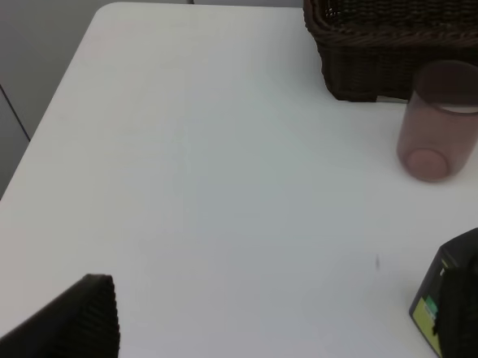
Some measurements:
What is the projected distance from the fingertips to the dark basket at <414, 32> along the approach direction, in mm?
359 mm
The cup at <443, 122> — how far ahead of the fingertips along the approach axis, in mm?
273 mm
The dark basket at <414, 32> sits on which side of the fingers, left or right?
right
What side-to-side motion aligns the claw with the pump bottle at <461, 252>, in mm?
right by 116 mm
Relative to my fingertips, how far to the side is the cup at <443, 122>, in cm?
right by 14.0 cm
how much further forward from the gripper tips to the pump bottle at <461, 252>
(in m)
0.152 m
